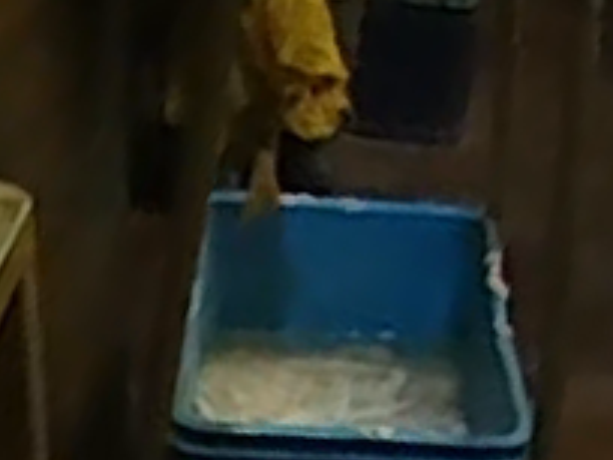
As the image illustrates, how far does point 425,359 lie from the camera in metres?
2.07

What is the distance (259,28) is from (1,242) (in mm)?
681

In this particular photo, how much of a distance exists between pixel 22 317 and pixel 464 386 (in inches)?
44.20

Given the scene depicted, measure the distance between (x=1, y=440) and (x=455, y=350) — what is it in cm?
108.2

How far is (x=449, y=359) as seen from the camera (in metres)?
2.06

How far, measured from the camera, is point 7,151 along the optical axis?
5.765ft

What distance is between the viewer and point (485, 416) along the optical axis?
2063mm

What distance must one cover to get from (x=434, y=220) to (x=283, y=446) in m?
0.42

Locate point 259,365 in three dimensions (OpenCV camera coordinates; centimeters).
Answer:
(-5.2, 15.3, 204.6)

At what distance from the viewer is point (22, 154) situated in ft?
5.78

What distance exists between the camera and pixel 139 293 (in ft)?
6.13

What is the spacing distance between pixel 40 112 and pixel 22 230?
0.75 meters

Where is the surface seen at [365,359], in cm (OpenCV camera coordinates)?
(6.7, 14.8, 205.9)

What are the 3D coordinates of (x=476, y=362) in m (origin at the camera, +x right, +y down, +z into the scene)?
(0.195, 0.152, 2.055)

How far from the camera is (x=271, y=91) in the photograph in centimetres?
168.6

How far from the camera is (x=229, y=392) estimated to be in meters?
2.05

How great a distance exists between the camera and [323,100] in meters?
1.71
